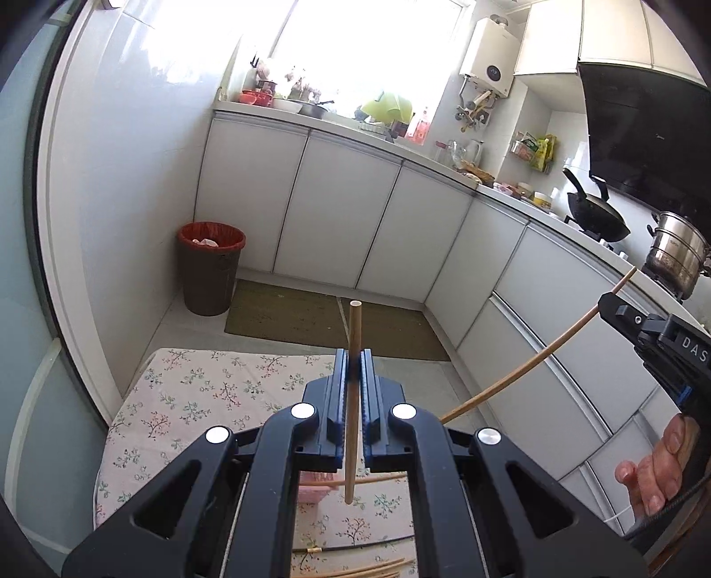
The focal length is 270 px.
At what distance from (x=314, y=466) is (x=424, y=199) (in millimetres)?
1217

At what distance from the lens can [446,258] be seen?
1.332 metres

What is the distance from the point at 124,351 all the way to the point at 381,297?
1.174 meters

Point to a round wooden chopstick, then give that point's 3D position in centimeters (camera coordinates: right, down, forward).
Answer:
(353, 356), at (-0.1, 2.8, 11.5)

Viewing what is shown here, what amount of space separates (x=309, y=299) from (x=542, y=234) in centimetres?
102.9

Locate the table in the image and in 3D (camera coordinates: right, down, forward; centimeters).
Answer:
[187, 400], at (-29.9, 19.5, 39.1)

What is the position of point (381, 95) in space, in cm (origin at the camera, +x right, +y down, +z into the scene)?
(12.8, -97.2, 110.7)

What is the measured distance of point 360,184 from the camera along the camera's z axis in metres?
1.064

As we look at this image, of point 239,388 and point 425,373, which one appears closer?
point 239,388

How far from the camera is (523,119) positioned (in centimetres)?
118.9

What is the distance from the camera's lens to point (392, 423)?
75 mm

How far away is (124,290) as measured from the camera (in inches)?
20.28

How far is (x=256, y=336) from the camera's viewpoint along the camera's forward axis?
95.5 centimetres

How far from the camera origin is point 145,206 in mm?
544

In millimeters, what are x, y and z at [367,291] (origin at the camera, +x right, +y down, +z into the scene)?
(57, 2, 1371)

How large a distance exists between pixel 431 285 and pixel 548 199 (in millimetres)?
845

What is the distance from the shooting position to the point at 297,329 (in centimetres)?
107.4

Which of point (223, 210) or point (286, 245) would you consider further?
point (286, 245)

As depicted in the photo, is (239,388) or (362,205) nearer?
(239,388)
